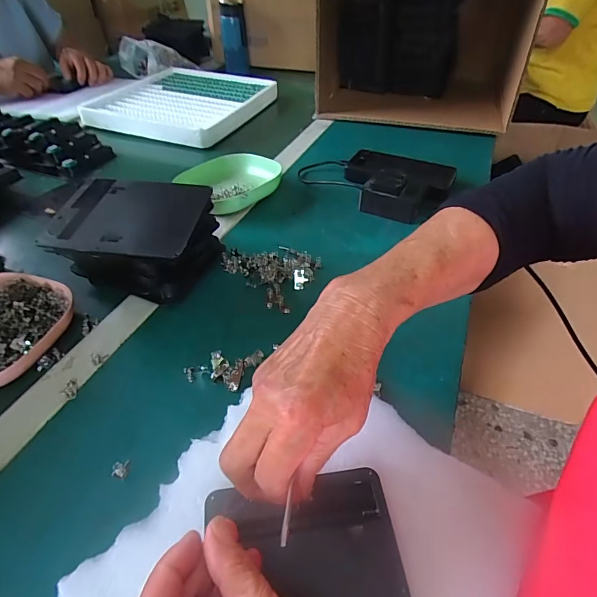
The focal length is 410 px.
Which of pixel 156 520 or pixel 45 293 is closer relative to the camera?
pixel 156 520

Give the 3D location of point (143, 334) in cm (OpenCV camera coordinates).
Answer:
(-14.9, 3.5, 39.3)

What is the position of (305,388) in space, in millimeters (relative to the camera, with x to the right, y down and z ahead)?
(4, 49, 220)

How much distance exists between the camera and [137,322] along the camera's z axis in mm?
403

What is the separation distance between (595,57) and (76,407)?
157.1 cm

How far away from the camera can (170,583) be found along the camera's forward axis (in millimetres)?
180

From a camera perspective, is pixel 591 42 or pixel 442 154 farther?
pixel 591 42

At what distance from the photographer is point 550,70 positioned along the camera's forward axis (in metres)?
1.213

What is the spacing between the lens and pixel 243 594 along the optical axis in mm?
185

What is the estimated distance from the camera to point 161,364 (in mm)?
368

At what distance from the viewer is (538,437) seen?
1.084 meters

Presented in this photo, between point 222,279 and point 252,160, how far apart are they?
0.814 feet

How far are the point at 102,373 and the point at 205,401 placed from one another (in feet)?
0.327

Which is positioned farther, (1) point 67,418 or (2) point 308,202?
(2) point 308,202

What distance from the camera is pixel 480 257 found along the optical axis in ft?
0.944

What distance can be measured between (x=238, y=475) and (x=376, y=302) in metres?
0.130

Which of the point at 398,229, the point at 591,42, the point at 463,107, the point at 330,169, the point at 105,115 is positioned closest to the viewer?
the point at 398,229

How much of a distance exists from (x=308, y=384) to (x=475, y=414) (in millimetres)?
1075

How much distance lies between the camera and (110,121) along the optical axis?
73.5cm

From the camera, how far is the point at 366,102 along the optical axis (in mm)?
910

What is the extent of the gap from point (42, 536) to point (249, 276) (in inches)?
11.20

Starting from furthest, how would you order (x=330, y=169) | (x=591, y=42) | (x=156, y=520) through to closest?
(x=591, y=42) > (x=330, y=169) > (x=156, y=520)

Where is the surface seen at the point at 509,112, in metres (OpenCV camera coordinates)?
(0.375, -0.332, 0.724)
